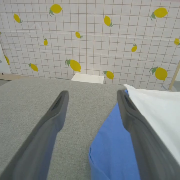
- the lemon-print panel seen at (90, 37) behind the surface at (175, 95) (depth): 44.8 centimetres
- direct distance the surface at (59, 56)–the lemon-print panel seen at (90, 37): 27.3 centimetres
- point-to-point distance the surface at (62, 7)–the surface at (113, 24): 32.1 centimetres
